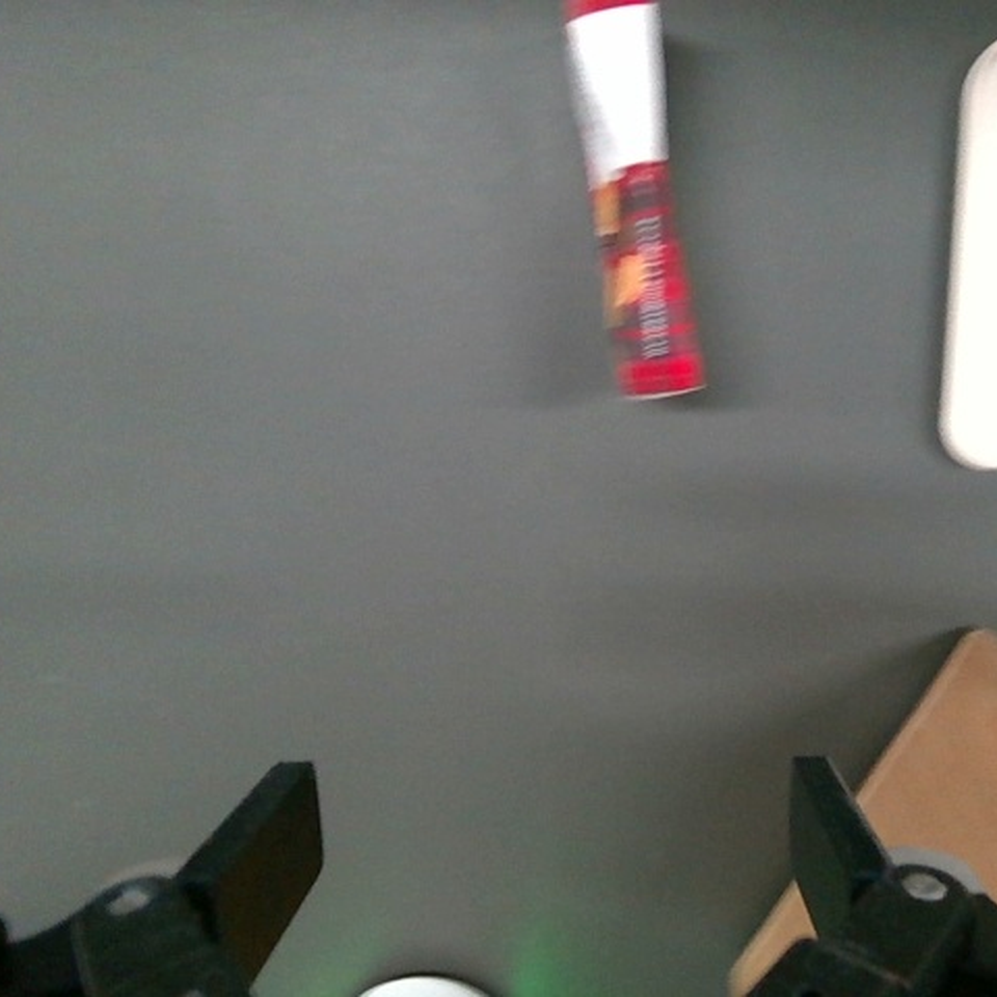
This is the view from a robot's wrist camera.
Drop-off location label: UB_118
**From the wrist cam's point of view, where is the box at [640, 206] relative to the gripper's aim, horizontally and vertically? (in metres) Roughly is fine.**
0.03 metres right and 0.16 metres up

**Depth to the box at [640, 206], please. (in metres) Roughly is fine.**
about 0.41 metres

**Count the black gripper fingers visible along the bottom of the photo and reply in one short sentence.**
There are two black gripper fingers.

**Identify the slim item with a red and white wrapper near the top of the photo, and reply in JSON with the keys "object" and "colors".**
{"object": "slim packaged item", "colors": ["red", "white"]}

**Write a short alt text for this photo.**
Gripper above a grey surface with scattered items

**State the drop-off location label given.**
UB_118

